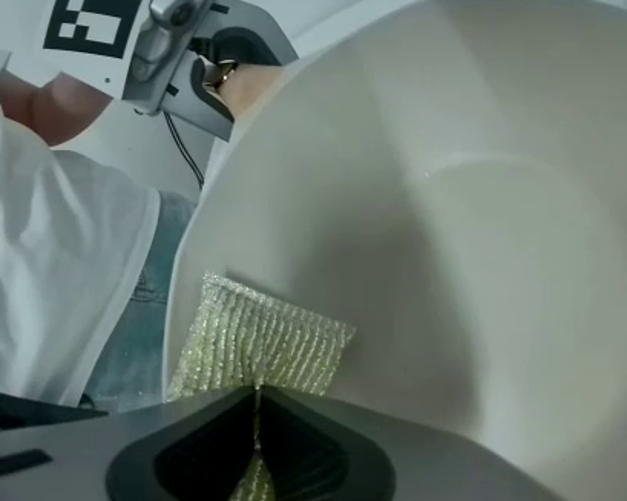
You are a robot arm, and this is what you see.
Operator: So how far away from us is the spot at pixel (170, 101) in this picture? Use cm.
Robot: 14.2 cm or so.
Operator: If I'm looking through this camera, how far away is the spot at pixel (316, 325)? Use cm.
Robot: I'd say 11.9 cm.
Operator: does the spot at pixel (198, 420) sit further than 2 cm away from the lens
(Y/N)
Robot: Y
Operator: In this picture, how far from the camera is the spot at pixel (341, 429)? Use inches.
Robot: It's roughly 2.5 in from the lens.
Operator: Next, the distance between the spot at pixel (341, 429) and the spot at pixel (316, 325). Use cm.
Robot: It's about 6.0 cm.
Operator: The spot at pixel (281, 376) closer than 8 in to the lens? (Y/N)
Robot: Y
